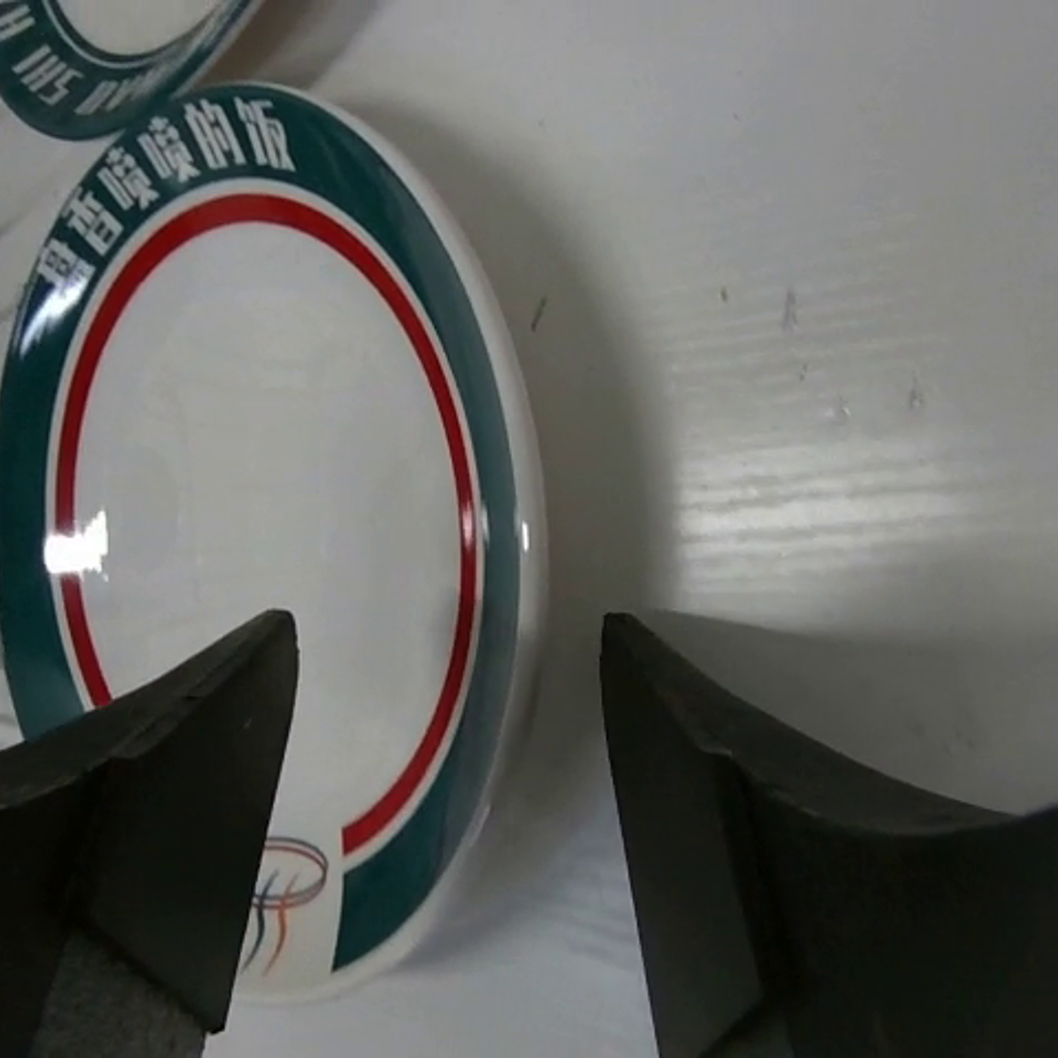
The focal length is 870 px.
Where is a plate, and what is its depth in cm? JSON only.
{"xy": [267, 408], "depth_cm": 20.0}
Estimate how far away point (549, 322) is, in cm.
15.7
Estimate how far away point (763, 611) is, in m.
0.13
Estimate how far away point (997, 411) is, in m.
0.11
